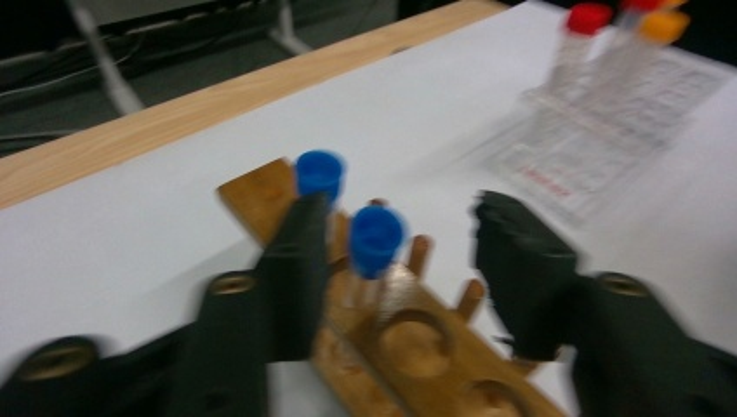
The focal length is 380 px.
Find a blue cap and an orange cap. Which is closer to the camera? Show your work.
Blue cap: pixel (378, 230), depth ≈ 10.7 cm
Orange cap: pixel (664, 25), depth ≈ 22.4 cm
Compare the depths: 10.7 < 22.4
Closer: blue cap
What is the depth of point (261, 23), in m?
1.933
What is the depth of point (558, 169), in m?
0.266
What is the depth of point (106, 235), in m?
0.249
